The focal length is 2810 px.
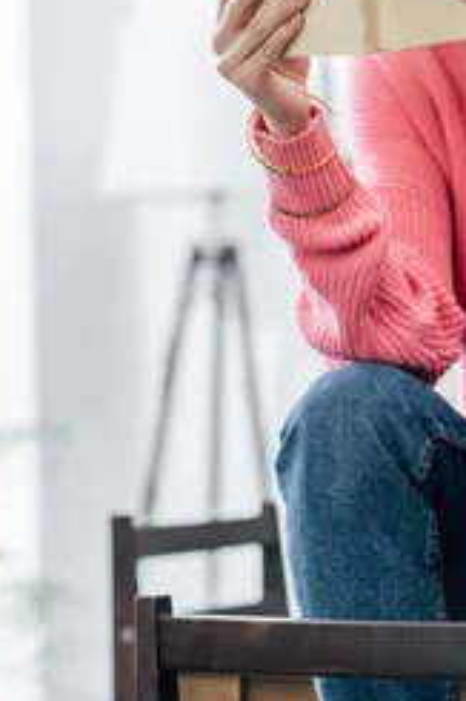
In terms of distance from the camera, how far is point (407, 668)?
161 centimetres

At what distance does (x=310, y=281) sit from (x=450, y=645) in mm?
544

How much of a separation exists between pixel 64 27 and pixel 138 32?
0.42 meters

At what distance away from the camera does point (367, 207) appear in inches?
82.4

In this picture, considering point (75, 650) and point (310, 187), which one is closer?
point (310, 187)

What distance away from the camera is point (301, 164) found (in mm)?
2048

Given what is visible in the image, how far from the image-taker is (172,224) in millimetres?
4890

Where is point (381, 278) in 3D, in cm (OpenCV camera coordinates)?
(11, -5, 205)

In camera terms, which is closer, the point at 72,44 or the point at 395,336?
the point at 395,336

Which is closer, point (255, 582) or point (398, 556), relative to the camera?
point (398, 556)

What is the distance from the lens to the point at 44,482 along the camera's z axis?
4.76 m

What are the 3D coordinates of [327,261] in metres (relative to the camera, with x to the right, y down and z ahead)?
(0.07, -0.07, 2.07)

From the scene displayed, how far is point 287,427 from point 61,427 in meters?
2.83

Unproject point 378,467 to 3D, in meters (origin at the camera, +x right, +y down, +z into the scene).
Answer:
(0.10, 0.08, 1.89)

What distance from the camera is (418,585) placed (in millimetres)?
1895

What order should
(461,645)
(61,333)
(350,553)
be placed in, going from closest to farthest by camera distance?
(461,645), (350,553), (61,333)

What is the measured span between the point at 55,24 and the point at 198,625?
3206 mm

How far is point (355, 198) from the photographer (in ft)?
6.85

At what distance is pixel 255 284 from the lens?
480 centimetres

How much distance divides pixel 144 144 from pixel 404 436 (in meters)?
2.58

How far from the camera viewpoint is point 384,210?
2146 millimetres

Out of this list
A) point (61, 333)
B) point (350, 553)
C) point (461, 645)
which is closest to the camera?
point (461, 645)

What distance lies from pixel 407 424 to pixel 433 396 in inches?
2.1
